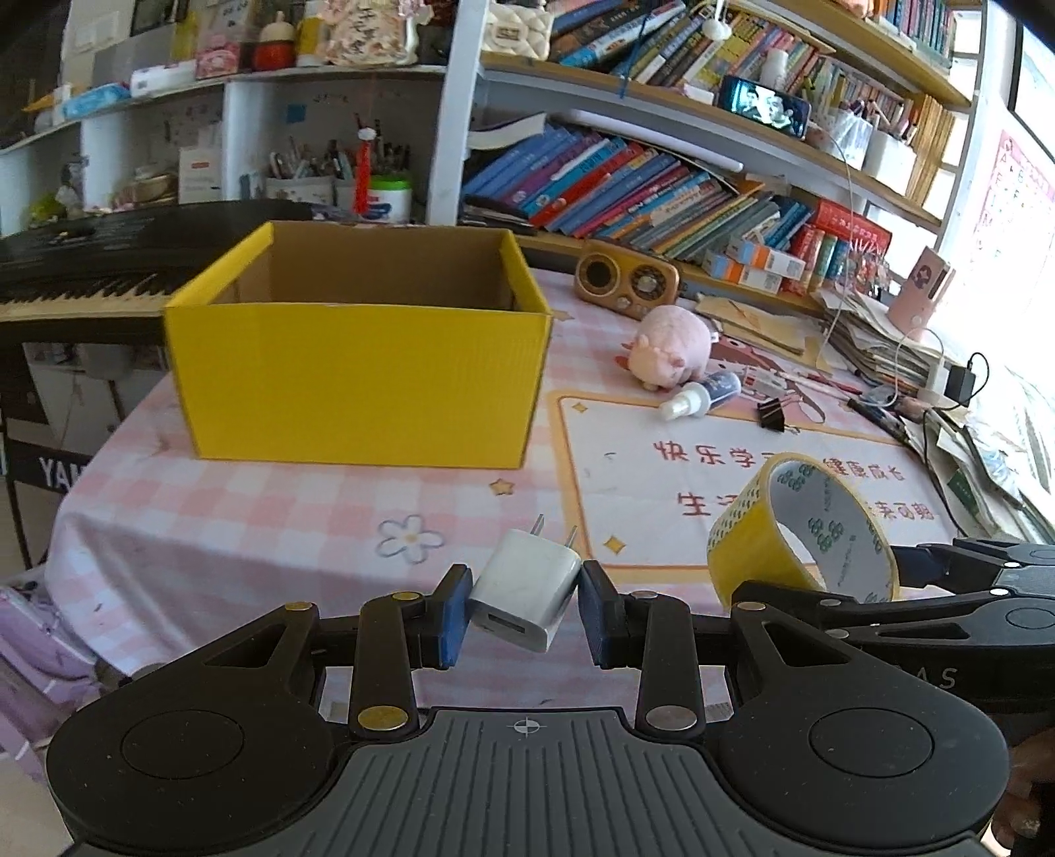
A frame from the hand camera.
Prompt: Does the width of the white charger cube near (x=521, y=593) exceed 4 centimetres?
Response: No

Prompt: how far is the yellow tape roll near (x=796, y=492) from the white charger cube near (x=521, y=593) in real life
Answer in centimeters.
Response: 15.7 centimetres

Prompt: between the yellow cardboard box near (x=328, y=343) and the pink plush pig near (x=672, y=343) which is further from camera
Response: The pink plush pig

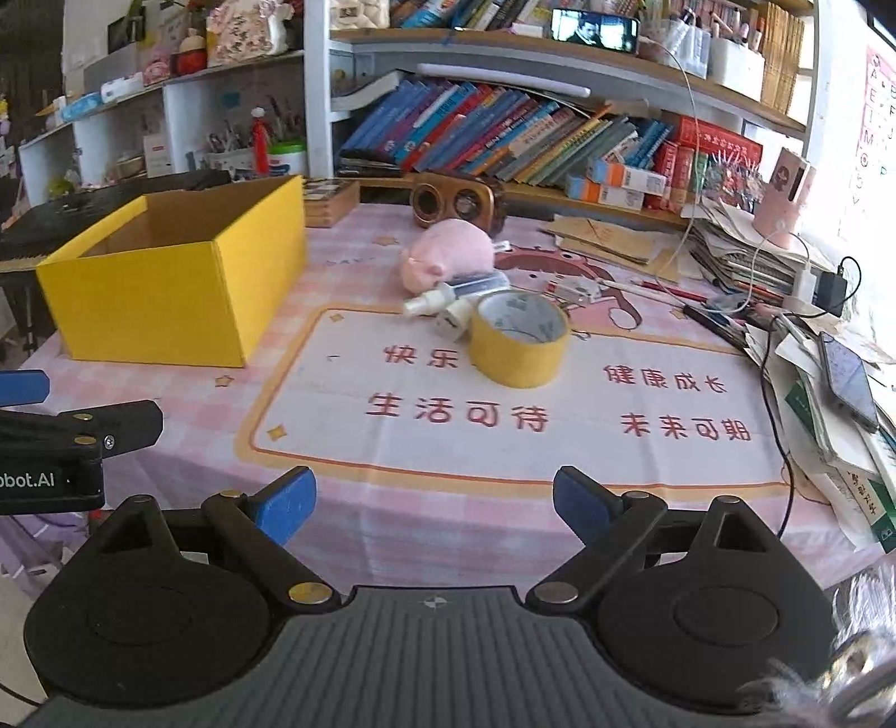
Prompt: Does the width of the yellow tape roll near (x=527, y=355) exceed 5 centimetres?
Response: Yes

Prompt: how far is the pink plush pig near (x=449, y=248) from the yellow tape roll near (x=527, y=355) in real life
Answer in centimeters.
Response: 15.0 centimetres

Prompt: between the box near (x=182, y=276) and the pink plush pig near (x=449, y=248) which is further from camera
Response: The pink plush pig

